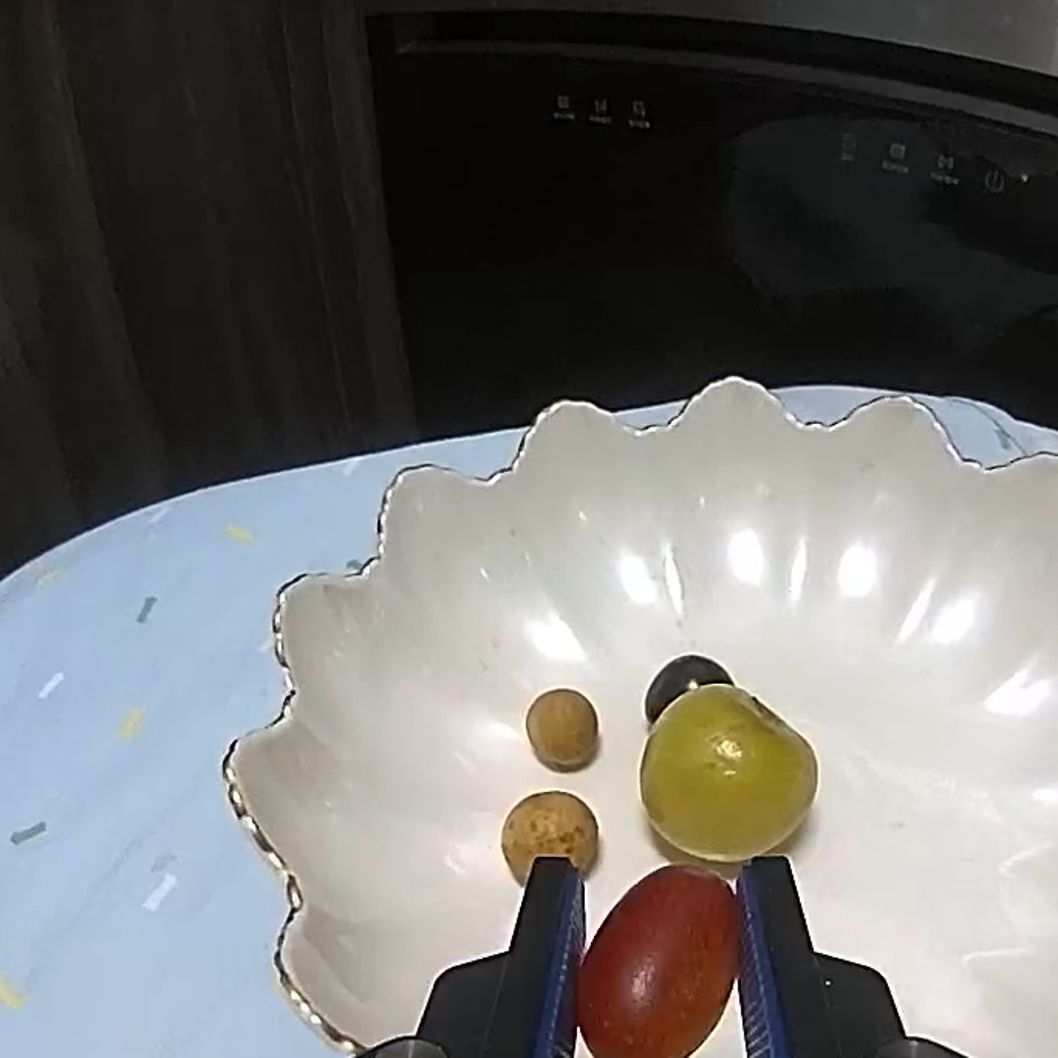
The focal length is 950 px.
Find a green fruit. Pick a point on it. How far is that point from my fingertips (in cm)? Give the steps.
Where the fingertips would meet: at (654, 891), depth ≈ 13.1 cm
Green fruit: at (724, 767), depth ≈ 24.3 cm
Forward = object depth − fingertip depth = 24.3 − 13.1 = 11.2 cm
Right of the fingertips ≈ 1.8 cm
Down from the fingertips ≈ -0.3 cm
Distance = √(forward² + right² + down²) = √(11.2² + 1.8² + (-0.3)²) = 11.3 cm
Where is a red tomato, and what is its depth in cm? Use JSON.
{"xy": [655, 984], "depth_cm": 10.7}
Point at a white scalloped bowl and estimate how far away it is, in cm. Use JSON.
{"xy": [1034, 831], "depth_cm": 27.0}
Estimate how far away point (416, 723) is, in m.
0.284
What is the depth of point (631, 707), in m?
0.312
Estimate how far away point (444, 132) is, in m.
0.581
